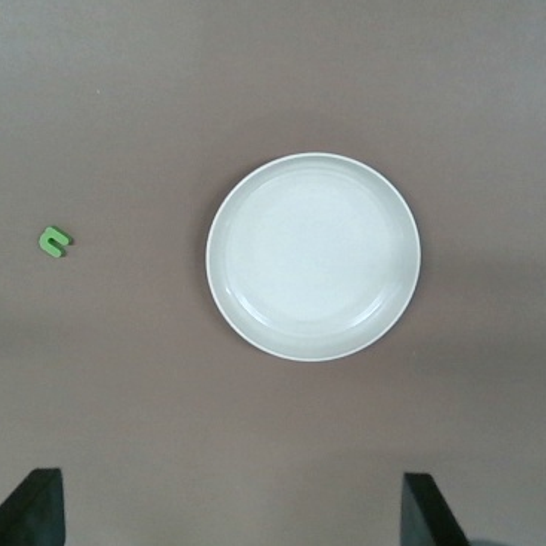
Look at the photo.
Should the jaws be shifted right to match up with the beige plate at (313, 256)?
yes
Along the line the hand is pointing, how far ahead of the fingertips does the beige plate at (313, 256) lie?
39.4 centimetres
up or down in the picture so the gripper points at the beige plate at (313, 256)
up
